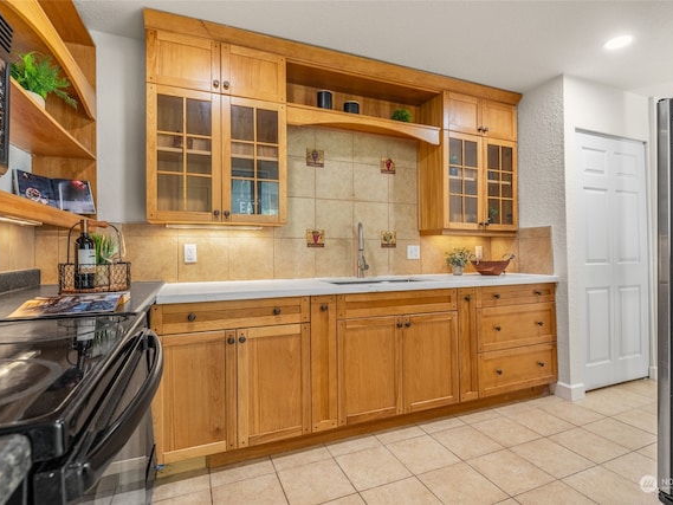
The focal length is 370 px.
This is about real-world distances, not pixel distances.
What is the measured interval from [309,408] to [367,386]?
0.36 meters

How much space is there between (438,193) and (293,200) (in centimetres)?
112

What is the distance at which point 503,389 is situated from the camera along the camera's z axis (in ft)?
8.40

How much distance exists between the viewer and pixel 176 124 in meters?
2.15

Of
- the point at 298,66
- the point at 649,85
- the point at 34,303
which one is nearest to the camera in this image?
the point at 34,303

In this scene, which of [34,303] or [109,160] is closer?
[34,303]

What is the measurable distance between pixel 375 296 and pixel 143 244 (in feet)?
4.71

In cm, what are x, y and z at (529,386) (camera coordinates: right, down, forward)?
(140, 97, 266)

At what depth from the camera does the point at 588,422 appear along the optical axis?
233cm

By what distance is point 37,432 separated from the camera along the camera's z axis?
436 mm

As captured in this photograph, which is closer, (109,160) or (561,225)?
(109,160)

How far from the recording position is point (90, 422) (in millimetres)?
561

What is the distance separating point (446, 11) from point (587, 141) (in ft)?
5.41

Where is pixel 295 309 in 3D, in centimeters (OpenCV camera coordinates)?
(-22, 31, 204)

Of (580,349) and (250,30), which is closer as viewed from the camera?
(250,30)

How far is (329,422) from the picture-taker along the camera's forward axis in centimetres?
209

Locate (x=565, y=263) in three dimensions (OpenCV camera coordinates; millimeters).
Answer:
(1701, 79, 2711)

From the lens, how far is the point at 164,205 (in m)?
2.13

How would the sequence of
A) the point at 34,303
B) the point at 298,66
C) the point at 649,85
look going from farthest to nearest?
the point at 649,85 > the point at 298,66 > the point at 34,303

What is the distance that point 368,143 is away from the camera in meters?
2.91

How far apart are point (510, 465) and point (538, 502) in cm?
28

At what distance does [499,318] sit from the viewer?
2.57 metres

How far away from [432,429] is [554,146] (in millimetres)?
2244
